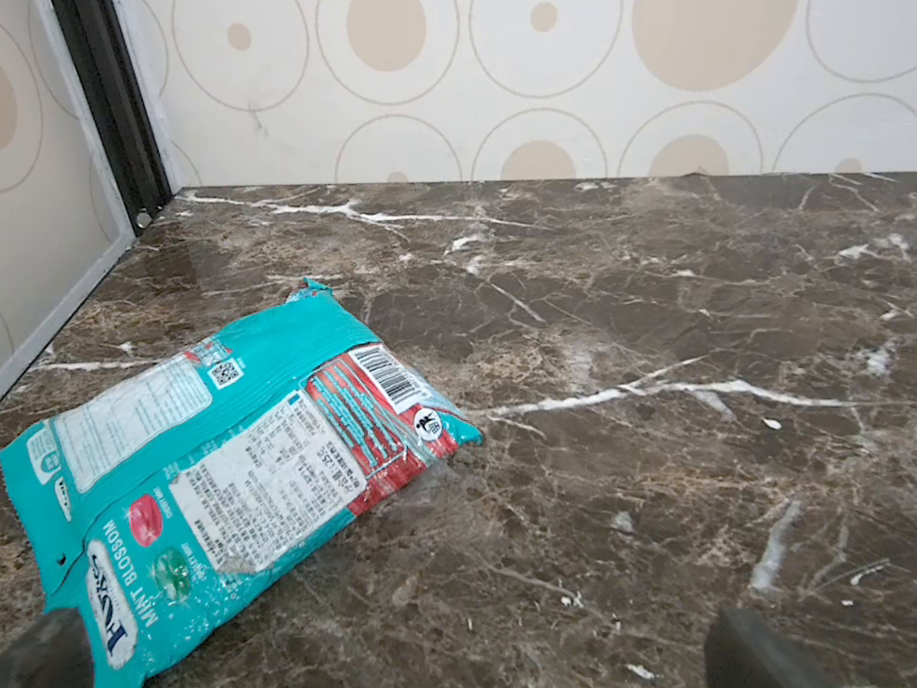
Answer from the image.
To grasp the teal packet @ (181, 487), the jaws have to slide left.
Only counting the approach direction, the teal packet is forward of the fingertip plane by 4.4 inches.
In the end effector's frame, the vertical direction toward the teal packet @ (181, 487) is down.
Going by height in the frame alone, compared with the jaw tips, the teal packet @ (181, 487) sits higher.
